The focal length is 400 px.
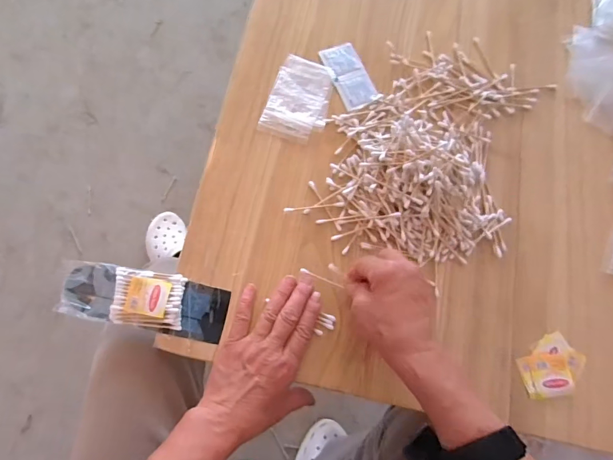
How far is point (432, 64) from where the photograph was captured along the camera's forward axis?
0.584 metres

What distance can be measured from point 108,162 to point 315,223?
2.464ft

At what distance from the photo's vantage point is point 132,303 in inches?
15.88

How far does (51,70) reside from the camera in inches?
41.03

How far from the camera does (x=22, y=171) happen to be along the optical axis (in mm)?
942

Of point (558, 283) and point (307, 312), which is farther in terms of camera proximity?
point (558, 283)

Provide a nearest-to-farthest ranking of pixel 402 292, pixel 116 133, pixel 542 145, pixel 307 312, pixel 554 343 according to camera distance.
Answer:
pixel 402 292 < pixel 307 312 < pixel 554 343 < pixel 542 145 < pixel 116 133

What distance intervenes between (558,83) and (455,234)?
11.16 inches

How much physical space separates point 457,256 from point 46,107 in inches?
41.81

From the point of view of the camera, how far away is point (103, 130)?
1.019 m

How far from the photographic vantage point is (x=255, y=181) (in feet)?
1.605

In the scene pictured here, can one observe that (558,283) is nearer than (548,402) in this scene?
No

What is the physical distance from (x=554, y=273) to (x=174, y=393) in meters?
0.458

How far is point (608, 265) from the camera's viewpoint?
52.0cm

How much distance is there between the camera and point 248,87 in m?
0.531

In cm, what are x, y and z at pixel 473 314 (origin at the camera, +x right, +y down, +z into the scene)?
(18.7, 9.9, 48.0)

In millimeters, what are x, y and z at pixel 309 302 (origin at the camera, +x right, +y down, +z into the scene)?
(1, 81, 437)

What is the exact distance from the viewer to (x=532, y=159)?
0.560 metres

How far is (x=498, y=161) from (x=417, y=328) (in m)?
0.307

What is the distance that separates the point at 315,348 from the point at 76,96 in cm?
98.8

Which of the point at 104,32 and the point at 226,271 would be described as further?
the point at 104,32

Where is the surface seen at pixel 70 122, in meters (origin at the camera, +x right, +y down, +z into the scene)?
(-0.623, -0.281, 1.009)

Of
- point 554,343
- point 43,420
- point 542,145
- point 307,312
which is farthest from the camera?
point 43,420
